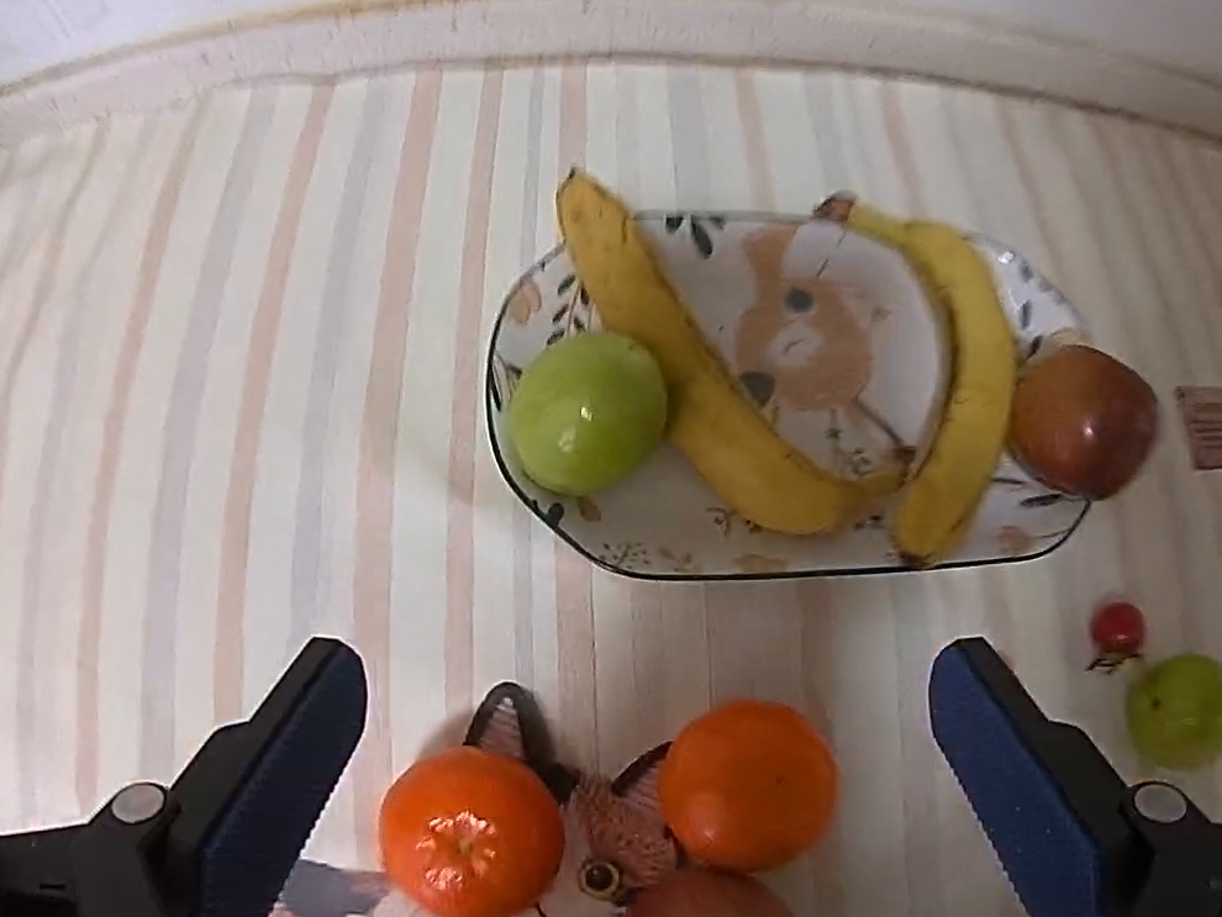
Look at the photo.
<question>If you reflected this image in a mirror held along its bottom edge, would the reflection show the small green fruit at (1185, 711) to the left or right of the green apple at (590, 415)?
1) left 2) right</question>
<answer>2)</answer>
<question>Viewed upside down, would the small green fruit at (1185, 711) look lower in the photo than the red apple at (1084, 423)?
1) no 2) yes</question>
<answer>1)</answer>
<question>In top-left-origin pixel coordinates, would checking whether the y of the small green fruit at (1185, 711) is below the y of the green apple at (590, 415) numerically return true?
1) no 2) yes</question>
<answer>1)</answer>
